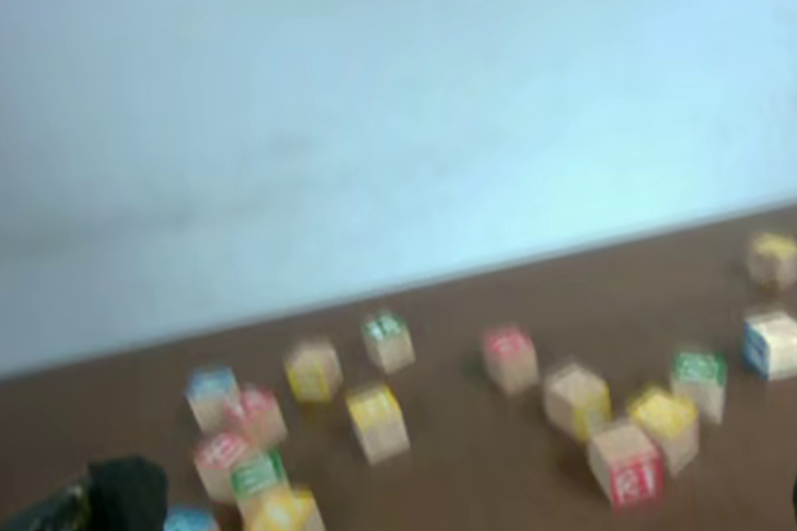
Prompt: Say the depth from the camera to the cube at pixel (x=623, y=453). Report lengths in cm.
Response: The cube at pixel (x=623, y=453) sits about 34.0 cm away.

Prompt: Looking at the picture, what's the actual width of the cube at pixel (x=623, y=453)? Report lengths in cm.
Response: The cube at pixel (x=623, y=453): about 3.7 cm.

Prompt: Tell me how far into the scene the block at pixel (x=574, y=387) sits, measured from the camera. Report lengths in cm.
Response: It's 40.1 cm away.

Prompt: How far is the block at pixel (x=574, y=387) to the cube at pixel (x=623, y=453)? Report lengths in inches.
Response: The distance is about 2.7 in.

